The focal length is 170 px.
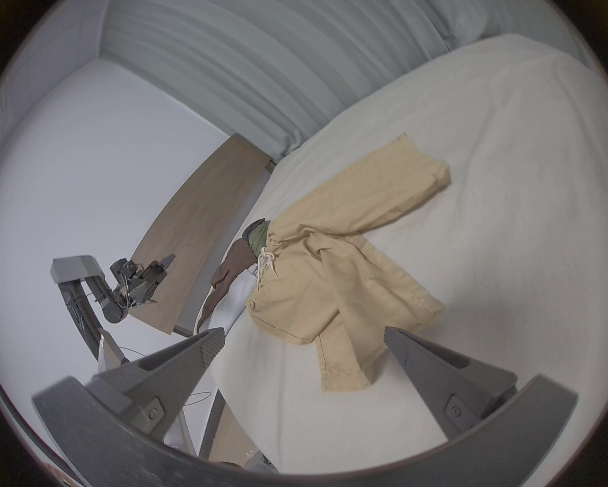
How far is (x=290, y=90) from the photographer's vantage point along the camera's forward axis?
2.985 ft

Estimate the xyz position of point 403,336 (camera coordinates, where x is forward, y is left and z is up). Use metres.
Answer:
(0.073, -0.051, -0.047)

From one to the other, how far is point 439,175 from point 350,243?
0.543 ft

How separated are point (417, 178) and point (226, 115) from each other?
4.931 ft

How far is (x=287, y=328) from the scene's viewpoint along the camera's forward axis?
281mm

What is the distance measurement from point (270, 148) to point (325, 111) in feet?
1.77

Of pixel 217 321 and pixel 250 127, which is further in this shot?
pixel 250 127

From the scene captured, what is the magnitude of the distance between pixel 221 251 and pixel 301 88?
1179 millimetres

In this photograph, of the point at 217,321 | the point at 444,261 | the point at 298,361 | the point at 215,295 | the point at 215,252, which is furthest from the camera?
the point at 215,252

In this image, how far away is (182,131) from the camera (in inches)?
40.04

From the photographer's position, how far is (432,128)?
27.1cm

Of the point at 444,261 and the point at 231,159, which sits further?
the point at 231,159

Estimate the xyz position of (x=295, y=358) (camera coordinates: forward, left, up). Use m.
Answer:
(0.244, 0.014, -0.186)

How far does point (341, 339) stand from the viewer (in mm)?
207

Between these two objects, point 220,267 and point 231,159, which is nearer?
point 220,267

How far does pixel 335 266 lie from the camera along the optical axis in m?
0.25

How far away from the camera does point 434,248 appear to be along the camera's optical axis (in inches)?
6.79

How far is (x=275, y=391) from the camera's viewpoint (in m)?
0.23

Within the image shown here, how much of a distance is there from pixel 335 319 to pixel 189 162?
1.39 meters

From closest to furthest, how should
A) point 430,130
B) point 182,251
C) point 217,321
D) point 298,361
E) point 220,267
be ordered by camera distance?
point 298,361
point 430,130
point 217,321
point 220,267
point 182,251

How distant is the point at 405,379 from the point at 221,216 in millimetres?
1197

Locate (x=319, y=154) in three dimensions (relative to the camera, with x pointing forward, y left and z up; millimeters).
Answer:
(714, -71, 397)

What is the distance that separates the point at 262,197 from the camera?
41.56 inches
